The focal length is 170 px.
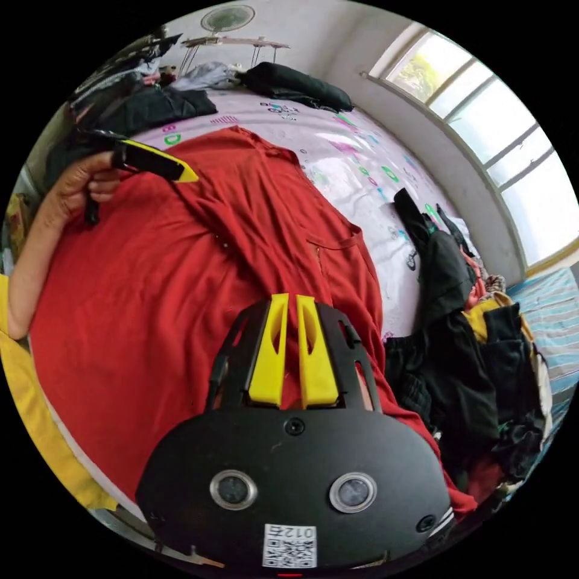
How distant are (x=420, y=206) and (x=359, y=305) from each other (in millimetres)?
731

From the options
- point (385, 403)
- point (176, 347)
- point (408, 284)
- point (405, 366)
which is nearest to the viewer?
point (176, 347)

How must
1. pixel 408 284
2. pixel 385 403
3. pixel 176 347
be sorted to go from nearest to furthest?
pixel 176 347 < pixel 385 403 < pixel 408 284

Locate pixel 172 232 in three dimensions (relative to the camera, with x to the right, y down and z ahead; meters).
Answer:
(-0.181, -0.096, 0.213)

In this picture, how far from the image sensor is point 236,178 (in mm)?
270

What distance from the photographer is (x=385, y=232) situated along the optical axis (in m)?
0.398

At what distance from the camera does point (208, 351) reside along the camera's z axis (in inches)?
7.61

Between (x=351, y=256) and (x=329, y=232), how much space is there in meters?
0.064

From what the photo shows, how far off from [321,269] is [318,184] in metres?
0.237

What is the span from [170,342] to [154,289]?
0.075 metres

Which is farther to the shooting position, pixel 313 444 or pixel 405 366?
pixel 405 366

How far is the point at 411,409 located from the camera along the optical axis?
0.738 feet

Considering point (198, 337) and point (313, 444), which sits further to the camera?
point (198, 337)

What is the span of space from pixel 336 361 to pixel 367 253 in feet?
1.035

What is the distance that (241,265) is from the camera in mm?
234

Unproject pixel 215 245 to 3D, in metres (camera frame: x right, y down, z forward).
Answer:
(-0.110, -0.072, 0.229)

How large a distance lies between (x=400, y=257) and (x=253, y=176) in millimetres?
409

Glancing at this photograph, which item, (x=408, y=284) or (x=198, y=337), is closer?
(x=198, y=337)

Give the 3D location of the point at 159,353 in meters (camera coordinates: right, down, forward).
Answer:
(-0.165, 0.074, 0.169)

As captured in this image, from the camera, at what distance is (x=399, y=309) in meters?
0.344

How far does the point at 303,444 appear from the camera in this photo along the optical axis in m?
0.039

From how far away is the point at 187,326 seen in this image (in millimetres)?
193

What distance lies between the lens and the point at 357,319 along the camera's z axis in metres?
0.261
